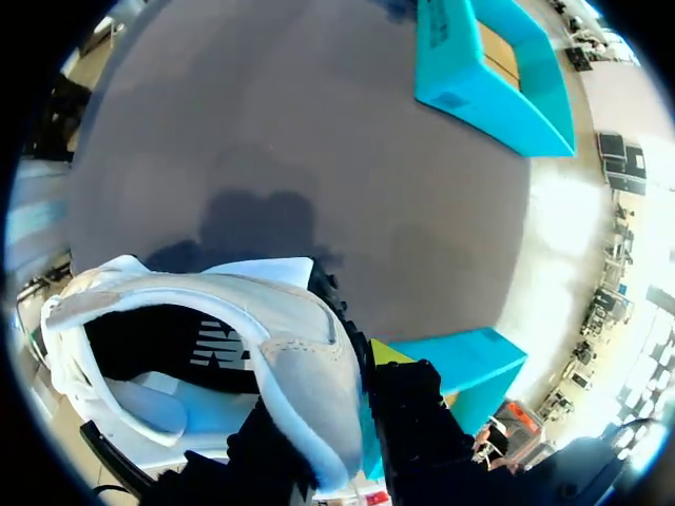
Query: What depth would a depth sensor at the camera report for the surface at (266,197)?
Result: 25.5 cm
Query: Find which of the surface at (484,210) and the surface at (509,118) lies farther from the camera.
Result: the surface at (484,210)
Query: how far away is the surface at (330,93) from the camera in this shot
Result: 23.3 cm
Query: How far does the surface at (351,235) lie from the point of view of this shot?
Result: 29.7 cm
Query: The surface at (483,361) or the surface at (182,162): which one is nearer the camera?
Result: the surface at (182,162)
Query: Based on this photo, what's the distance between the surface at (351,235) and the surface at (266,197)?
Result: 12.3 cm
